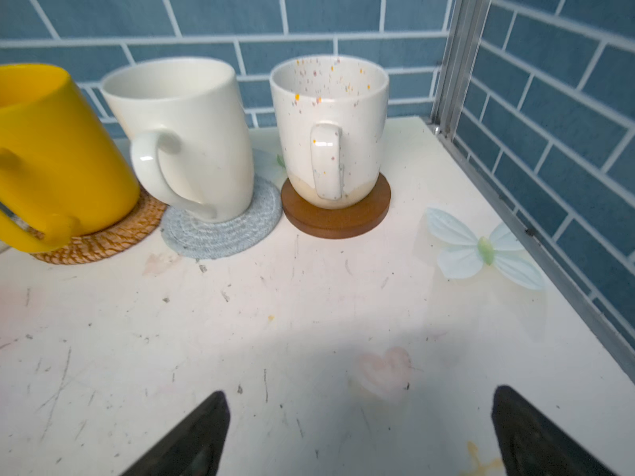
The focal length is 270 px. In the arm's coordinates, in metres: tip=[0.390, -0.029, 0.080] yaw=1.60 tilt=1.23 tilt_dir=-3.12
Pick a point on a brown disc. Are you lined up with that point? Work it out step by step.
Brown disc: at (341, 219)
Going straight down, the gripper lands at: (352, 445)
Error right in the image ≈ -0.009 m
Error up in the image ≈ 0.157 m
Image right, in the arm's axes = (cos(yaw), sin(yaw)) = (cos(1.60), sin(1.60)) = (-0.029, 1.000)
Image up, in the arm's axes = (-sin(yaw), cos(yaw)) = (-1.000, -0.029)
Move = error right × image right + error up × image up = -0.009 × (-0.029, 1.000) + 0.157 × (-1.000, -0.029) = (-0.157, -0.014) m
Goal = tip + move = (0.390, -0.029) + (-0.157, -0.014) = (0.233, -0.043) m
Distance to move = √((-0.157)² + (-0.014)²) = 0.158 m
Lined up (within 0.02 m)? 0.158 ≥ 0.02, so no
